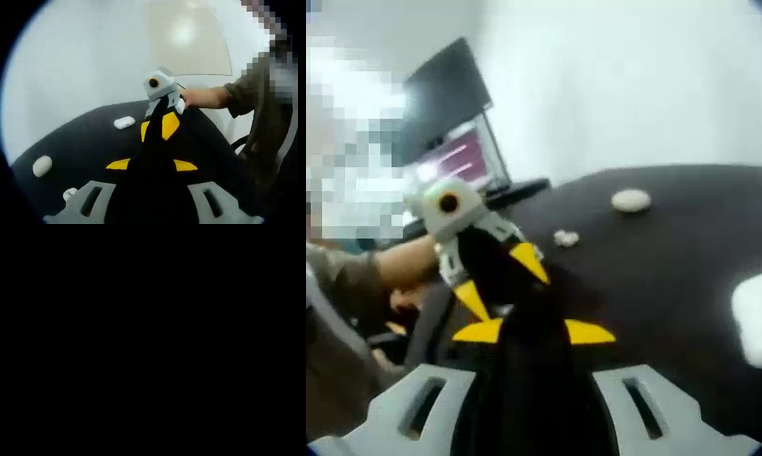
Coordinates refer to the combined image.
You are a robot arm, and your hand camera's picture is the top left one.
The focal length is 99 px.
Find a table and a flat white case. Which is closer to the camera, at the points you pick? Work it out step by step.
Table: pixel (84, 140), depth ≈ 21.4 cm
Flat white case: pixel (124, 122), depth ≈ 26.2 cm
Depths: 21.4 < 26.2
Closer to the camera: table
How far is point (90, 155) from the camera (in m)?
0.155
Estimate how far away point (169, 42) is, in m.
0.534
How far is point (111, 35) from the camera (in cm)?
54.1
